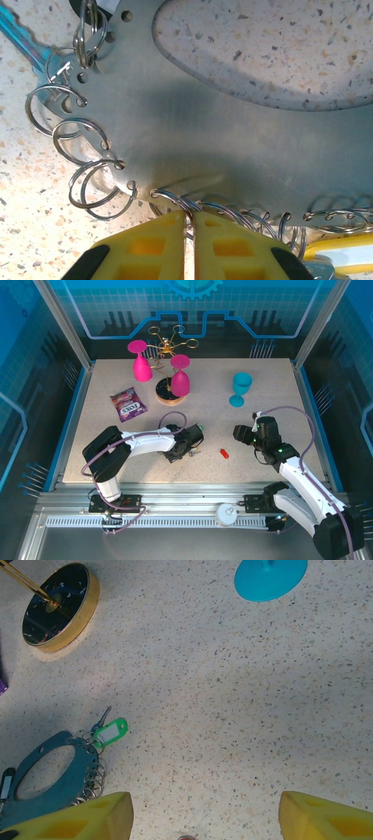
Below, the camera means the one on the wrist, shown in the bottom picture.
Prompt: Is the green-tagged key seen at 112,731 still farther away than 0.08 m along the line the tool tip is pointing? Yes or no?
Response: Yes

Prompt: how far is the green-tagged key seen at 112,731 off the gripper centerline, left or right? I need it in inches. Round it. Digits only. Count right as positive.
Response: -4

